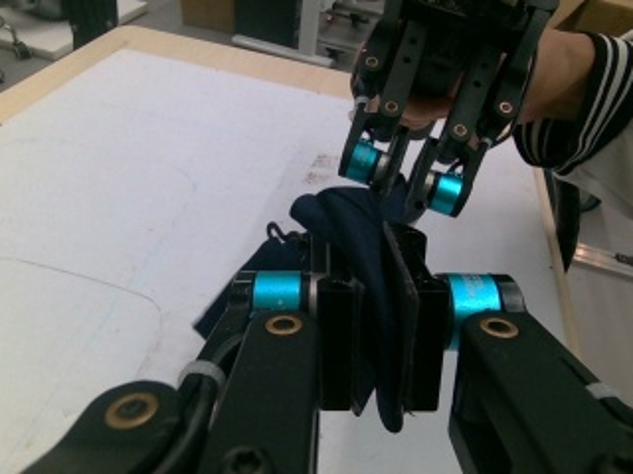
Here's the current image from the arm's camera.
whats closer to the camera point [204, 382] or point [157, 121]
Reply in plain English.
=> Of point [157, 121] and point [204, 382], the one nearer the lens is point [204, 382].
depth of point [238, 64]
Reply in plain English.
=> The distance from the camera to point [238, 64] is 569 mm.
What is the distance between the camera and point [479, 123]? Reply in plain English.
=> Point [479, 123] is at a depth of 176 mm.
Could you estimate how far point [513, 194] is from the camera? Reply in plain English.
=> Measured from the camera, point [513, 194] is 416 mm away.
Measure how much further back point [475, 224] is relative to point [400, 139]. Reply in plain English.
=> Point [475, 224] is farther from the camera than point [400, 139] by 211 mm.
how far point [204, 382] from point [157, 121]
Reply in plain English.
=> The distance of point [204, 382] from point [157, 121] is about 415 mm.
